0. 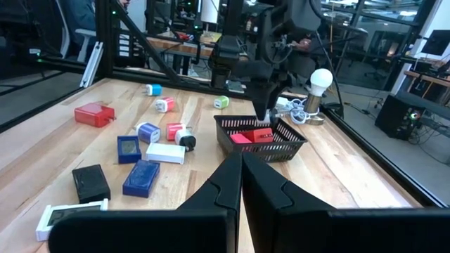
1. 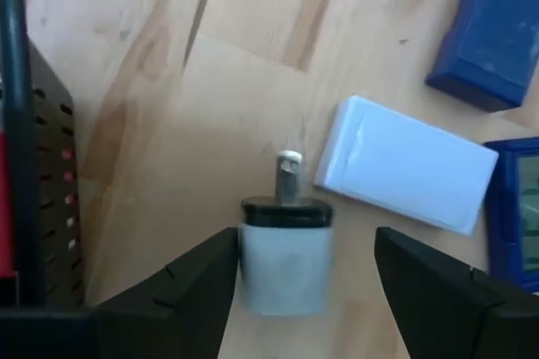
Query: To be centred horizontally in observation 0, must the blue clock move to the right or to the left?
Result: right
